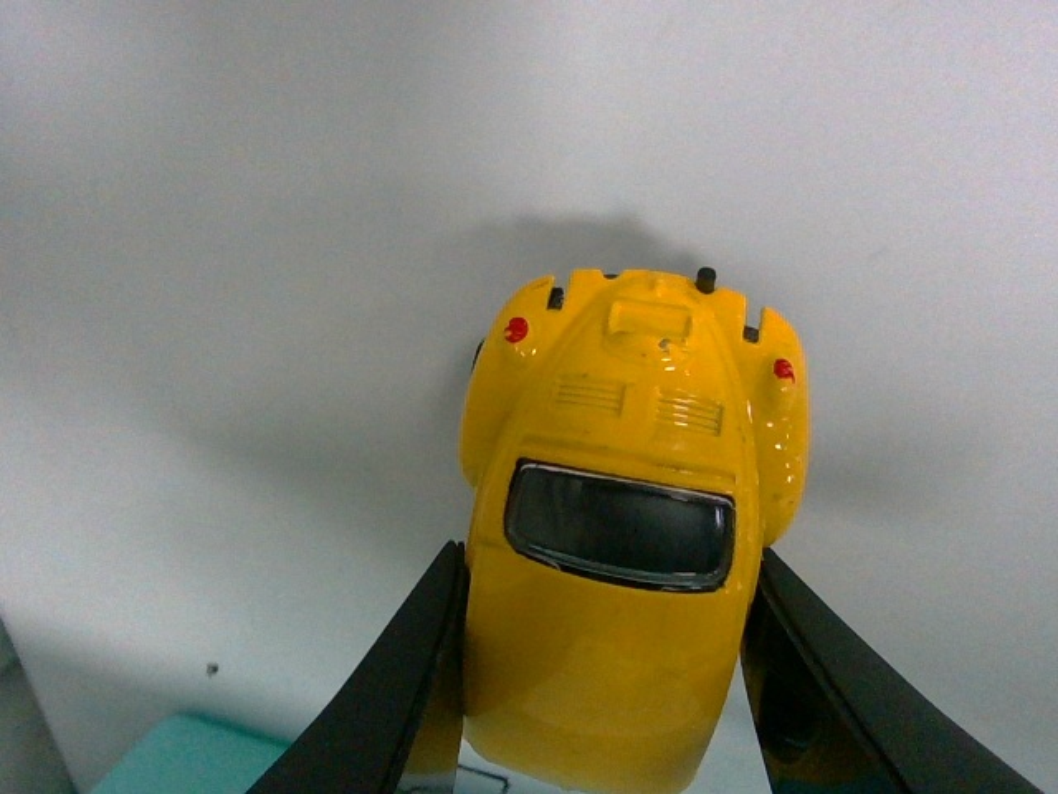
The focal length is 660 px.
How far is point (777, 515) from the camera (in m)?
0.083
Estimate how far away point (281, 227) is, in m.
0.116
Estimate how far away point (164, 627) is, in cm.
17.7
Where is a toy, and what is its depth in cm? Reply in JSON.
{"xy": [614, 563], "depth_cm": 7.4}
